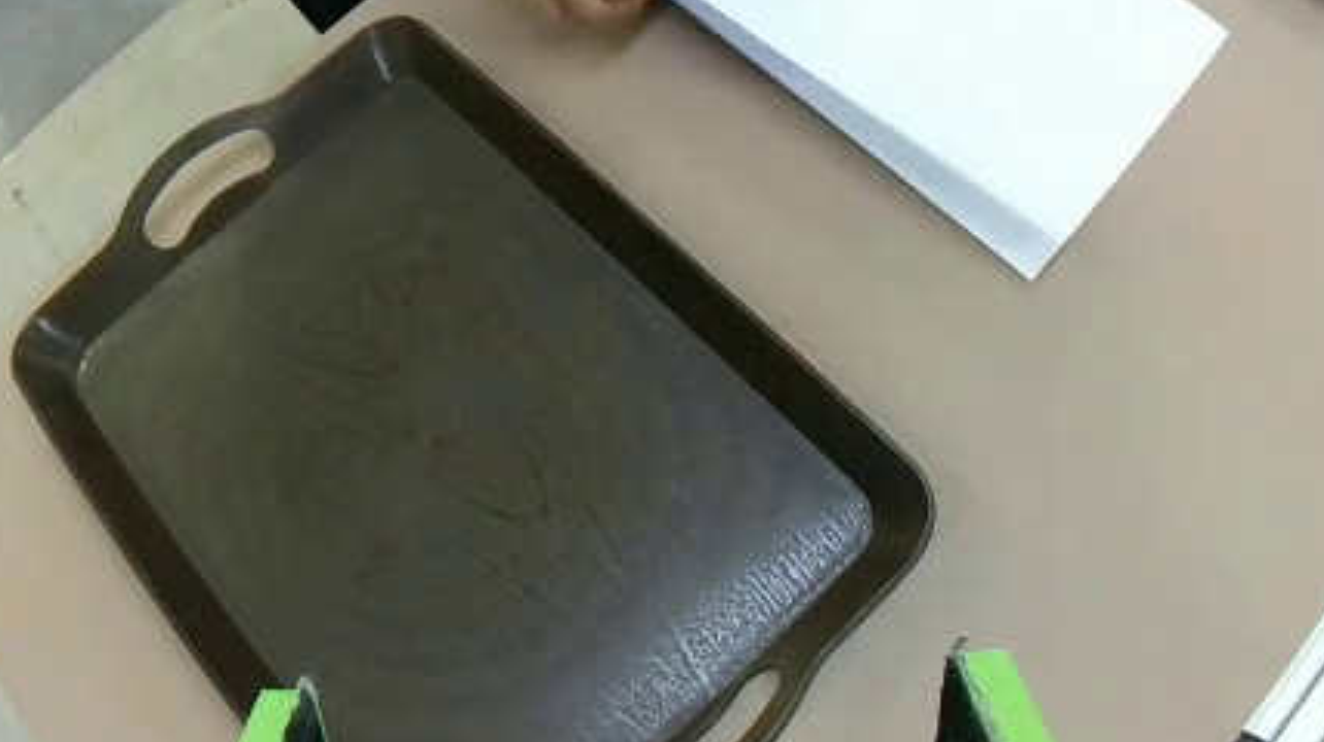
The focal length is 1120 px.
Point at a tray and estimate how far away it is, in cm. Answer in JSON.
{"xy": [431, 440], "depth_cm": 52.0}
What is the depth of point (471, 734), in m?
0.47
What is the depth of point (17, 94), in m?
1.80
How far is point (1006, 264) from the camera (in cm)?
51.4
